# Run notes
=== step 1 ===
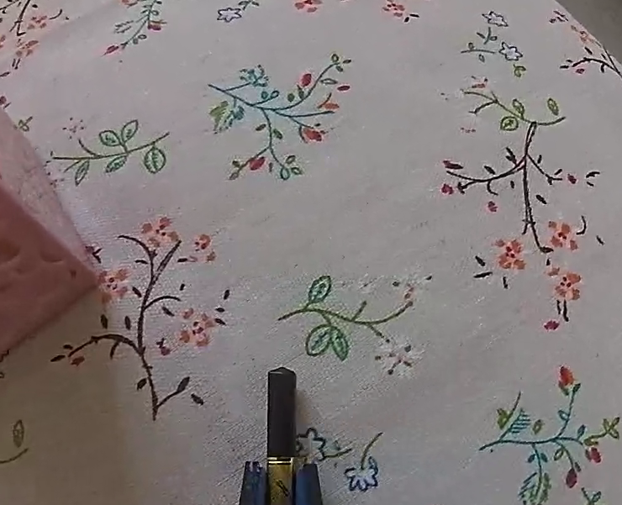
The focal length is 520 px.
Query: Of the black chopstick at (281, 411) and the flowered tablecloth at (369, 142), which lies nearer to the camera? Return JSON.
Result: {"estimate": "black chopstick"}
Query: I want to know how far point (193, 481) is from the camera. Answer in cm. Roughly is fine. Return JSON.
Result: {"estimate_cm": 12}
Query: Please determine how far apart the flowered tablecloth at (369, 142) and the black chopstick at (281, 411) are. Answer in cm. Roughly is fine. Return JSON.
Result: {"estimate_cm": 9}
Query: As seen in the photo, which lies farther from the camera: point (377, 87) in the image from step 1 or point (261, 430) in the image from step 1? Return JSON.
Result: {"estimate": "point (377, 87) in the image from step 1"}
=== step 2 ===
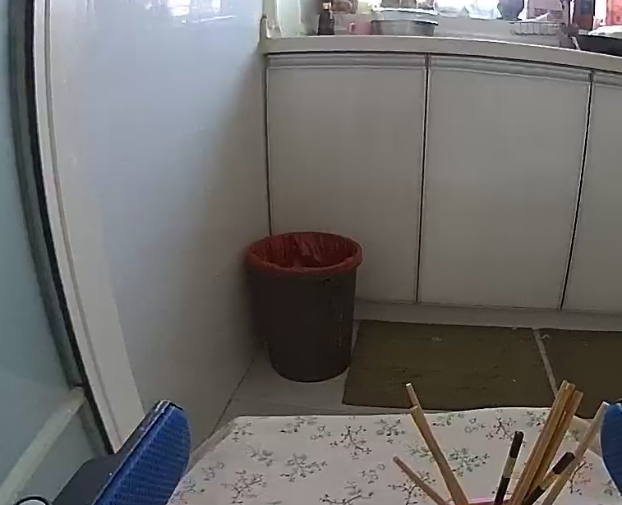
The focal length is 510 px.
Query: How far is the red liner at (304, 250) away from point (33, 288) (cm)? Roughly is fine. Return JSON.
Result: {"estimate_cm": 93}
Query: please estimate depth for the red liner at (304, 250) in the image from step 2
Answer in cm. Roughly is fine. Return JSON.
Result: {"estimate_cm": 129}
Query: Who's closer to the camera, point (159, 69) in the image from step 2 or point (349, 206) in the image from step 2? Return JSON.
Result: {"estimate": "point (159, 69) in the image from step 2"}
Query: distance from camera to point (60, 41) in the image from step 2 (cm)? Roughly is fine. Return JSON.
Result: {"estimate_cm": 37}
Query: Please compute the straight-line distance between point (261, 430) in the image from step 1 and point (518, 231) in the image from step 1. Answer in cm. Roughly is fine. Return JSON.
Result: {"estimate_cm": 9}
